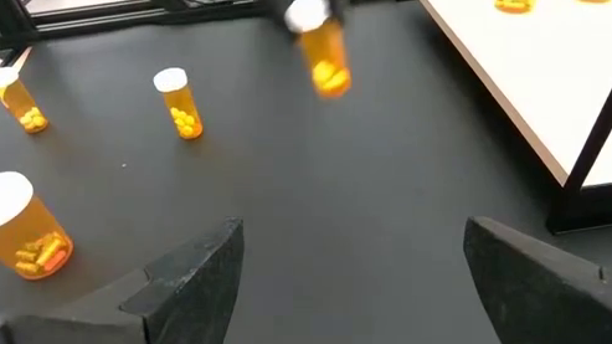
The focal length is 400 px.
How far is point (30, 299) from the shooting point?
0.898ft

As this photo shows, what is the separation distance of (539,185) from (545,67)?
10.4 centimetres

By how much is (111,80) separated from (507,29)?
0.429 metres

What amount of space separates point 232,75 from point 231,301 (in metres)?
0.383

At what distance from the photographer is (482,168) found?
317mm

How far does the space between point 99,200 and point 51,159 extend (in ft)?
0.285

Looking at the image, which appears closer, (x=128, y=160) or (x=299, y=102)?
(x=128, y=160)

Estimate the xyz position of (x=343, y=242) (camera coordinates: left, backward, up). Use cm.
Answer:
(-2.6, -28.1, -4.9)

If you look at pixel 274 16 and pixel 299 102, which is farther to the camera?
pixel 299 102

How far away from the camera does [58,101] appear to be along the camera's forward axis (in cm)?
44.3

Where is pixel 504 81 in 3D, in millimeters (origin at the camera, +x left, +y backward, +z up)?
(-162, -321, 74)

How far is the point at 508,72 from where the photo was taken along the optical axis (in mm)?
329

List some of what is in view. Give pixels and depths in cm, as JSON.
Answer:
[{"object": "orange bottle", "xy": [323, 52], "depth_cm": 24.1}]

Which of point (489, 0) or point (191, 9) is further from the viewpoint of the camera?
point (191, 9)

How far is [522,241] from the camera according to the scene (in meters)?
0.086

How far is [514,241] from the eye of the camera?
8.6cm

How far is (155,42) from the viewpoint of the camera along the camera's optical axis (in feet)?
1.701

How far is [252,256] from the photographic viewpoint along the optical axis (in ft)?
0.923
